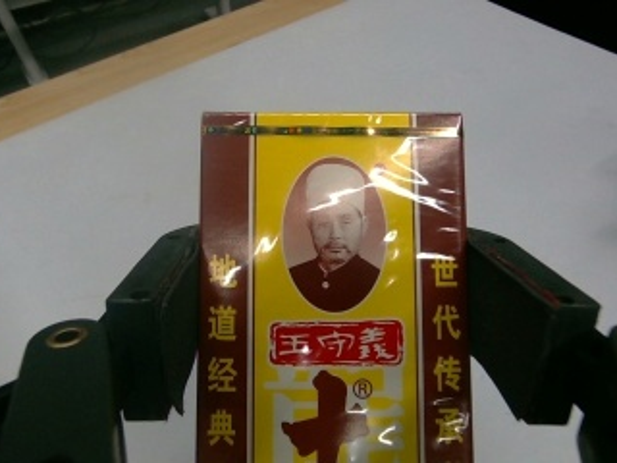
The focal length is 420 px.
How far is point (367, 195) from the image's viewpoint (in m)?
0.09

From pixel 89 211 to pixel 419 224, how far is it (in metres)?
0.24

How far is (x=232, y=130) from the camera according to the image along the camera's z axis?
0.09 meters

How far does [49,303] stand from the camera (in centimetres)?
22.6

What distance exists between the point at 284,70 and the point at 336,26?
0.09m

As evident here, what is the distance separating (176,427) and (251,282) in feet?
0.47

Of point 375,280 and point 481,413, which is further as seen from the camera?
point 481,413

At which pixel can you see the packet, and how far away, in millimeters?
[330, 290], 87 millimeters

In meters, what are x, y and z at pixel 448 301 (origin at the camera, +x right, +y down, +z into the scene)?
(0.029, 0.015, 0.088)

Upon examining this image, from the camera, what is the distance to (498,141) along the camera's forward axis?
31.9 centimetres

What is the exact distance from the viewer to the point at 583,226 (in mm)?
273

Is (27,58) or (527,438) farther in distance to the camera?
(27,58)

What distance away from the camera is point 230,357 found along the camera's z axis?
84 mm

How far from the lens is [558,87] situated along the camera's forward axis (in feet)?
1.19

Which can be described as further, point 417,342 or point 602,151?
point 602,151

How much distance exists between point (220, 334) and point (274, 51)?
35.3 cm

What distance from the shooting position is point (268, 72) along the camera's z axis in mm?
363

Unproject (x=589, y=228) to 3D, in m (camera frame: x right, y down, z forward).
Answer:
(0.178, -0.002, 0.273)
